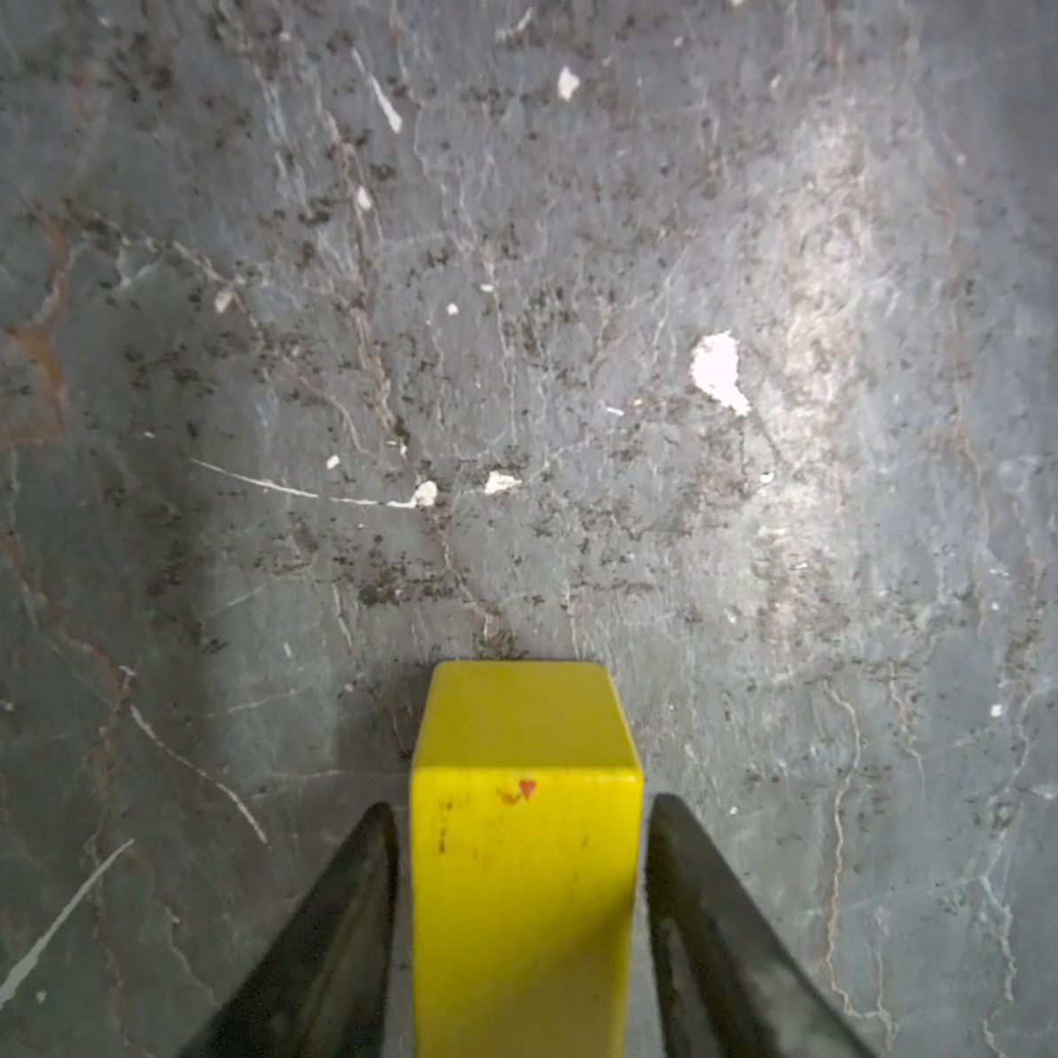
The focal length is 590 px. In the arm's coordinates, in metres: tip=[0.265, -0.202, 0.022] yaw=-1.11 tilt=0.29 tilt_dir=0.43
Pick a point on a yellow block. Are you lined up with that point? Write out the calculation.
Yellow block: pixel (525, 861)
Going straight down, the gripper lands at: (522, 839)
Error right in the image: about 0.000 m
Error up in the image: about 0.013 m, ignoring height (the point only appears below the landing spot because of the viewpoint)
Image right, in the arm's axes = (cos(yaw), sin(yaw)) = (cos(-1.11), sin(-1.11)) = (0.445, -0.896)
Image up, in the arm's axes = (-sin(yaw), cos(yaw)) = (0.896, 0.445)
Move = error right * image right + error up * image up = 0.000 * (0.445, -0.896) + 0.013 * (0.896, 0.445) = (0.012, 0.006) m
Target = tip + move = (0.265, -0.202) + (0.012, 0.006) = (0.277, -0.196) m
Distance to move = sqrt(0.012^2 + 0.006^2) = 0.013 m
Lined up (within 0.02 m)? 0.013 < 0.02, so yes
